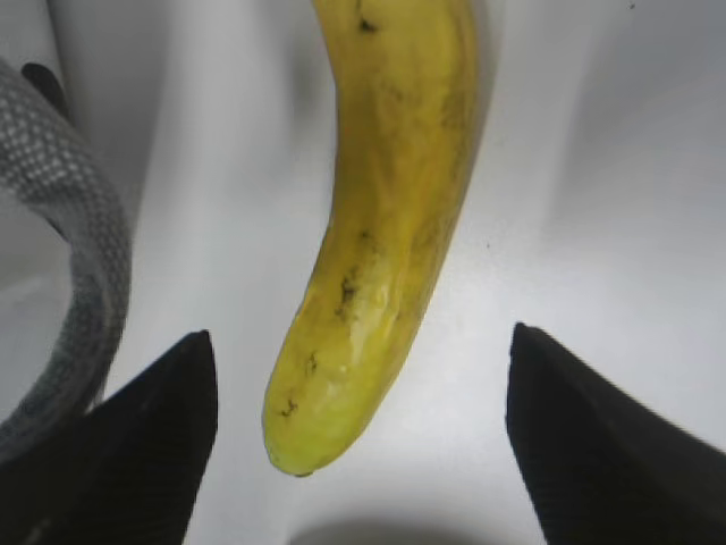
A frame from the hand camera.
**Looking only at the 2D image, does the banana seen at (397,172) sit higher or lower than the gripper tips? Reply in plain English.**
The banana seen at (397,172) is higher in the 2D image.

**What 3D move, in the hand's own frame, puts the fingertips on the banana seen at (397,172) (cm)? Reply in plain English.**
Approximately 1.1 cm to the right, 3.3 cm up and 3.9 cm forward.

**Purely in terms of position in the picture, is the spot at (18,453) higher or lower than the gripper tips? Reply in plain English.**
The spot at (18,453) is lower in the picture.

